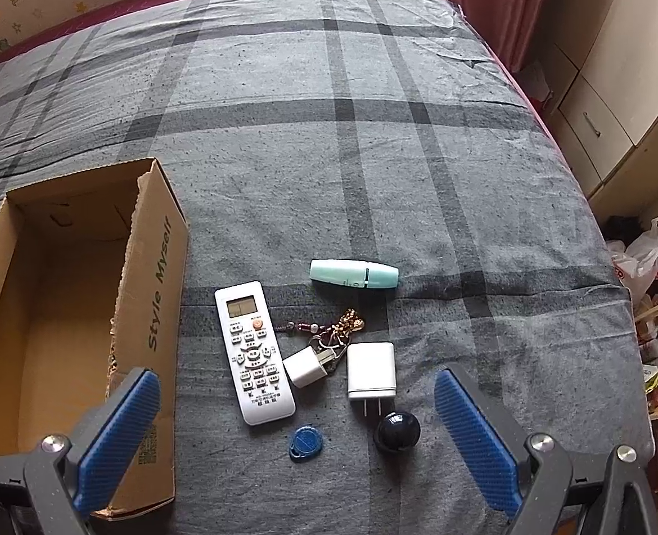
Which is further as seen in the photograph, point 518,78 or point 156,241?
point 518,78

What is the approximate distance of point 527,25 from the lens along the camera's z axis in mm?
862

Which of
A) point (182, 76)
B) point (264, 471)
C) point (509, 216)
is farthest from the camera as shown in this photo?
point (182, 76)

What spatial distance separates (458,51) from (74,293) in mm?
783

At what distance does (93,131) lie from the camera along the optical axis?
0.451 m

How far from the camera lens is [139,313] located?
0.767ft

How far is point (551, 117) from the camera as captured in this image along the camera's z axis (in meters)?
1.069

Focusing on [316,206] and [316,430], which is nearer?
[316,430]

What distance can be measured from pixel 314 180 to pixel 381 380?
0.244 meters

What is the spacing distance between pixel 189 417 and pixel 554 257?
17.67 inches

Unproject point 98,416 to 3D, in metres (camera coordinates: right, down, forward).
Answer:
(-0.067, 0.044, 0.079)

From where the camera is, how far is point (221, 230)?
0.370 meters

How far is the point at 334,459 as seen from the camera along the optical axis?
0.272 metres

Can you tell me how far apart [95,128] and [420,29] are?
2.236 ft

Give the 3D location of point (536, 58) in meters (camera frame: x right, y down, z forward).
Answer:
(0.865, -0.839, 1.031)

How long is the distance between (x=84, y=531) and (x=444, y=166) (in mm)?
478

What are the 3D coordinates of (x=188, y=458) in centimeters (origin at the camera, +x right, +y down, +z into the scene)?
(-12.4, 17.4, 26.2)

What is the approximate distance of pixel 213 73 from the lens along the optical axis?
20.27 inches

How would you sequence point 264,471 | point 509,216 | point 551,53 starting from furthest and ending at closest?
point 551,53
point 509,216
point 264,471

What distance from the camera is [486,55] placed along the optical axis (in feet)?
1.908

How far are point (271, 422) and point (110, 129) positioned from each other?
0.503 metres

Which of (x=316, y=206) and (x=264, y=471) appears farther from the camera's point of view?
(x=316, y=206)

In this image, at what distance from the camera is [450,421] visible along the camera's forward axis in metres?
0.107
